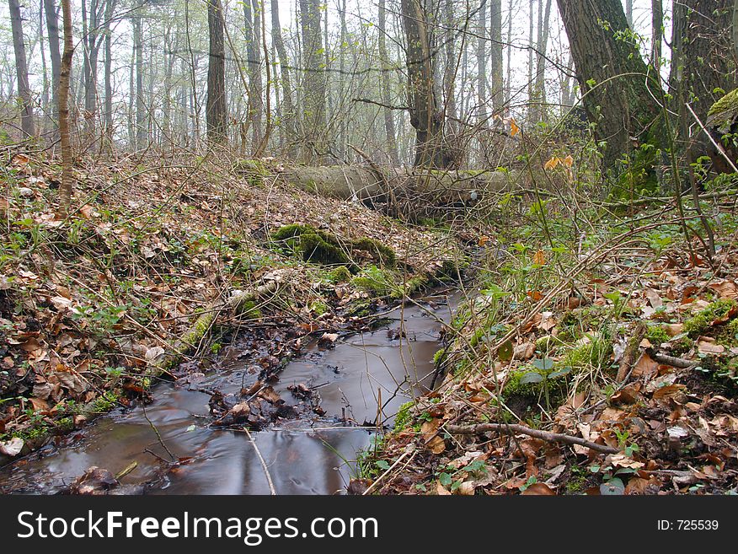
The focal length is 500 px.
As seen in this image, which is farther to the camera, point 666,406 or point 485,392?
point 485,392

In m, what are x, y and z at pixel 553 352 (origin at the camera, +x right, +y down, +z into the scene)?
(1.23, 0.50, 3.34)

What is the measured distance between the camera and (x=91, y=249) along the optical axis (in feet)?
17.9

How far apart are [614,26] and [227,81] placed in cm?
2217

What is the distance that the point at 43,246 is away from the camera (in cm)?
486

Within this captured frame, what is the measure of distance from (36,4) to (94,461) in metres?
30.1

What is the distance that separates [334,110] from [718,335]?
10477 millimetres

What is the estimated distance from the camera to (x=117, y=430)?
12.1ft

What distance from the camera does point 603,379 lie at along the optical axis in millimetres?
2814

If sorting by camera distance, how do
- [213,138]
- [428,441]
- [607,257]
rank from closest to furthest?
[428,441], [607,257], [213,138]

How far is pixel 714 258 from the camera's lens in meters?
3.67

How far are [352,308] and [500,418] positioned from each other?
3936 millimetres

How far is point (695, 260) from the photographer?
12.5 ft

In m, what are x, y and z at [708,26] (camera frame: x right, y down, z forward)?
(4.20, -3.09, 6.21)

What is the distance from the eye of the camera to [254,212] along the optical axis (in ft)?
26.8

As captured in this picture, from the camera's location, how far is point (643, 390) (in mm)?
2609

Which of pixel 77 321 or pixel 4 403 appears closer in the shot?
pixel 4 403

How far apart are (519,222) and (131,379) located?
223 inches

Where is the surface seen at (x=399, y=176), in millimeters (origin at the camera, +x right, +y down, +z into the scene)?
(643, -2093, 10507)

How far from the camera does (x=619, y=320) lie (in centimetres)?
320

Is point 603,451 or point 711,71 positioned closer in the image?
point 603,451

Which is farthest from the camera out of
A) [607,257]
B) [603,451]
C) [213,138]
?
[213,138]

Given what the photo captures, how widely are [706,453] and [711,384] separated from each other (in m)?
0.47
